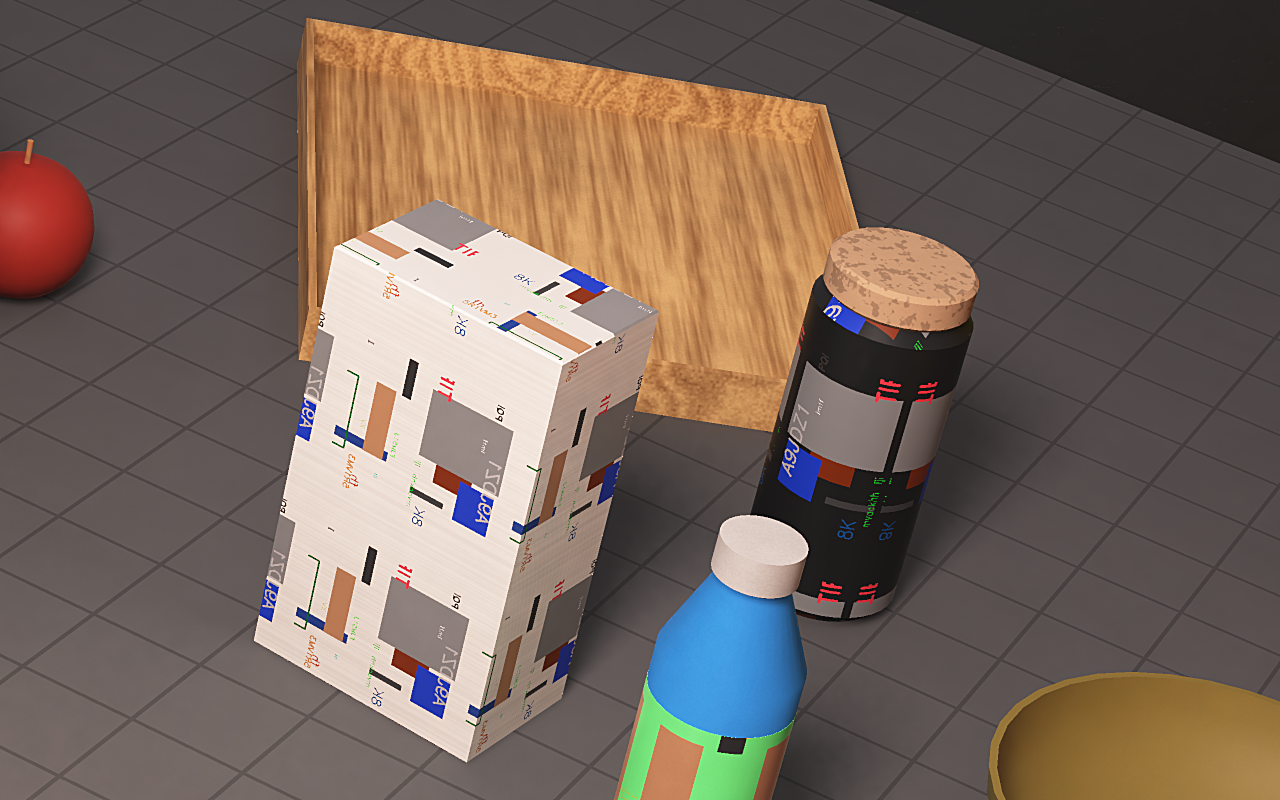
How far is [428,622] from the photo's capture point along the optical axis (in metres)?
1.389

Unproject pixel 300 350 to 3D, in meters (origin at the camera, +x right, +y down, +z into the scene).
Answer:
(-0.142, -0.021, 1.626)

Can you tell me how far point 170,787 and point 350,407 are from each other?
148mm

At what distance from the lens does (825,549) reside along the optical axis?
1.517 metres

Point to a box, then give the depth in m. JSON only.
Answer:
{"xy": [452, 475], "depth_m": 1.361}

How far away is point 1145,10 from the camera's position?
4757 millimetres

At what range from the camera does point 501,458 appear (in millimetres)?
1347

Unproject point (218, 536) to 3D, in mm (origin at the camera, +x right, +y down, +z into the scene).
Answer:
(-162, 53, 1496)

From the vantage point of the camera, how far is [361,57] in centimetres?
187.6

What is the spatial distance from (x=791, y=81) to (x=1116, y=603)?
18.65 inches

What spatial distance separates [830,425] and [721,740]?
0.772 feet

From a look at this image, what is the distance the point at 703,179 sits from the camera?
1858 mm

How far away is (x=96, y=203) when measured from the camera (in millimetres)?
1709

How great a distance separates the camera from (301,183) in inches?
68.85

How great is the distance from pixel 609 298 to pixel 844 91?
646 mm

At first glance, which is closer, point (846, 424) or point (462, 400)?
point (462, 400)

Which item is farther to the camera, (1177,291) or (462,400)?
(1177,291)

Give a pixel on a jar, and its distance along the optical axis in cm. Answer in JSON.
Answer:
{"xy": [866, 413], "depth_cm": 148.7}

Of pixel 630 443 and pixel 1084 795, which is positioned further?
pixel 630 443
